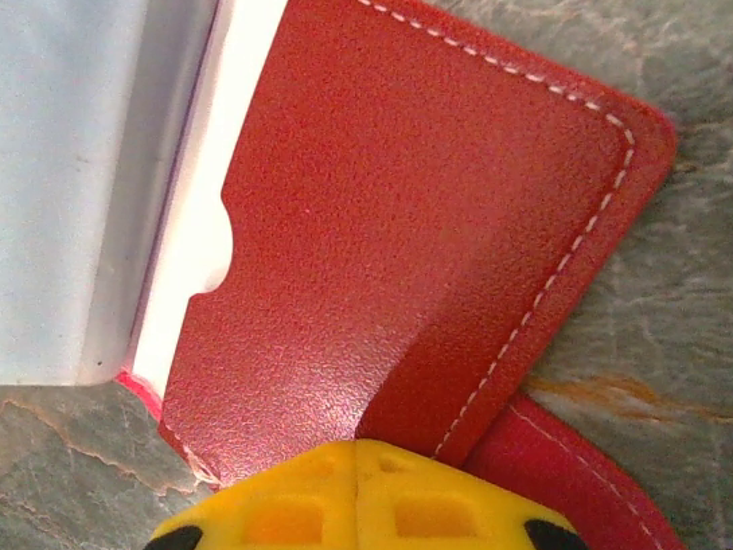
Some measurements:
| the wide-spread pocket at (45, 148) distance from viewpoint | 9.2cm |
| the surface at (80, 280) camera range | 10.5cm |
| estimated depth of the surface at (662, 250) | 6.5cm |
